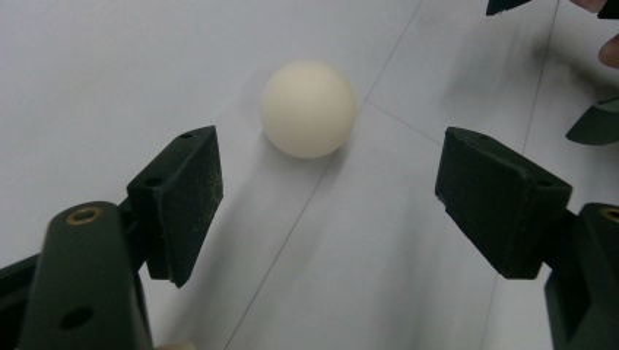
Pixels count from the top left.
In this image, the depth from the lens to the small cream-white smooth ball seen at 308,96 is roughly 5in.
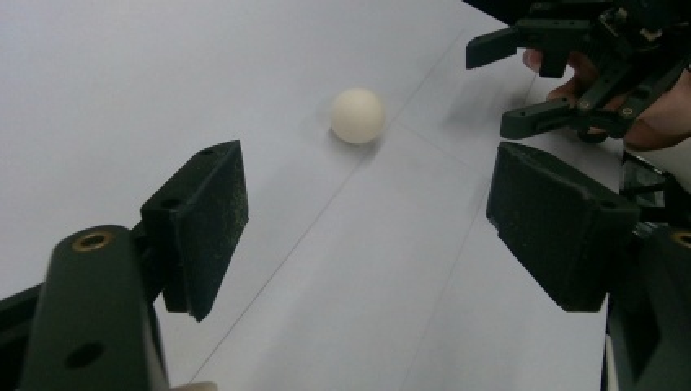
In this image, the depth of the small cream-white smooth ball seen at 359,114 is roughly 10in.
